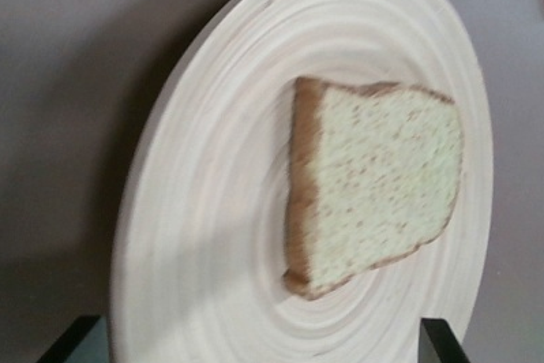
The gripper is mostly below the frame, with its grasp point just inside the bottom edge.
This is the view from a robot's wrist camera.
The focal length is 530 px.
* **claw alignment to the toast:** 6.0cm to the right, 3.2cm up
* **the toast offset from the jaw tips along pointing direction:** 14.8cm
